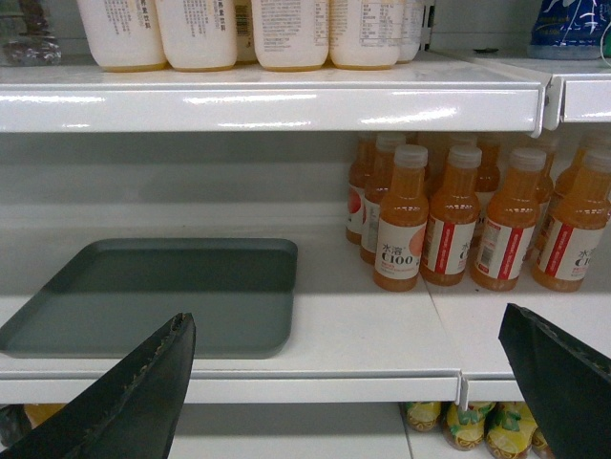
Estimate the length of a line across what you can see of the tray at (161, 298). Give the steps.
Real size ≈ 34.7 cm
Edge pixels: (31, 298), (292, 298)
Size in pixels = 292 - 31 = 261 px
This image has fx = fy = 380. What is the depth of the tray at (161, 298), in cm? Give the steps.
Distance from the camera = focal length · real size / size in pixels = 380 · 34.7 / 261 = 50.5 cm
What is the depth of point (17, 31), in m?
0.396
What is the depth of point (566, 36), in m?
0.403
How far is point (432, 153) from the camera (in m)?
0.537
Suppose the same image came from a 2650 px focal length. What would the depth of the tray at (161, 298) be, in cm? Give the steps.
Distance from the camera = focal length · real size / size in pixels = 2650 · 34.7 / 261 = 352.3 cm
